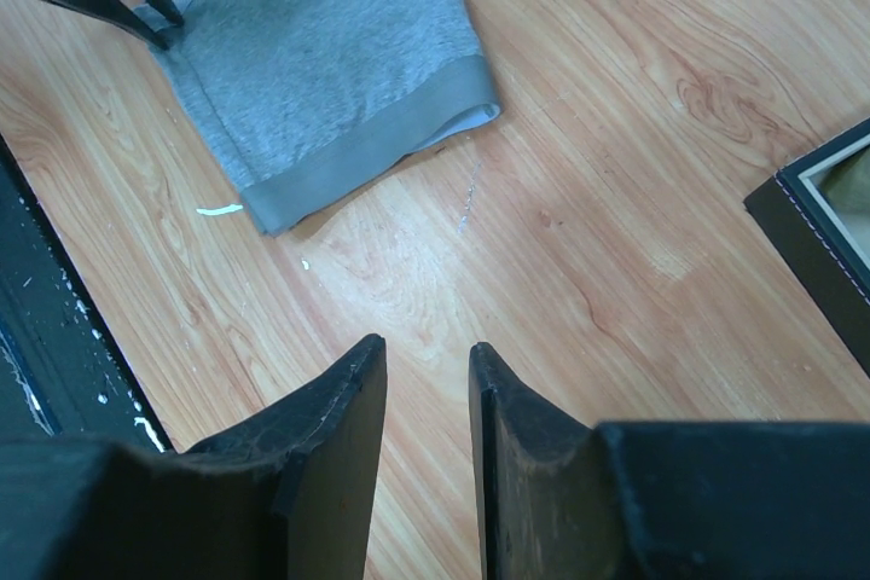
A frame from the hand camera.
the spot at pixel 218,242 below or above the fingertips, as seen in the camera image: above
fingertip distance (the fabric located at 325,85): 213 mm
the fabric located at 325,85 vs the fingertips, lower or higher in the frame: higher
